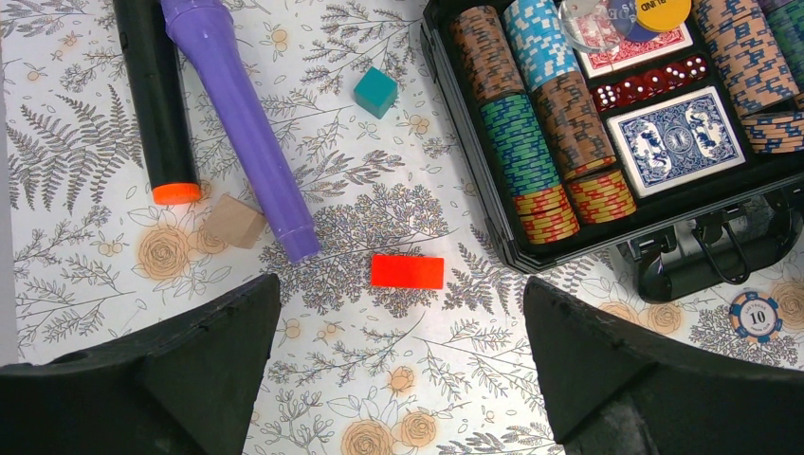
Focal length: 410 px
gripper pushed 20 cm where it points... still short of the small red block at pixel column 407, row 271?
No.

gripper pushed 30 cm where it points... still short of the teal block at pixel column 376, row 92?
No.

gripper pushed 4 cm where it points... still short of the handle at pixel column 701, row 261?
Yes.

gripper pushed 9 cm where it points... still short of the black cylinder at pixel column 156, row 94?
Yes.

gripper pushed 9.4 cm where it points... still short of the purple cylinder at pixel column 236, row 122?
Yes.

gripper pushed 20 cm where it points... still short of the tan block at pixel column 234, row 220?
No.

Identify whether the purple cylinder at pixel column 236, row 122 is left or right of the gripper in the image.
Left.

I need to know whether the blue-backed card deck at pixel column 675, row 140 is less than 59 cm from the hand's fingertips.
Yes.

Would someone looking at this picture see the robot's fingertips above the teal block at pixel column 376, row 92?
No.

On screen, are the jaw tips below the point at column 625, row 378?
No.

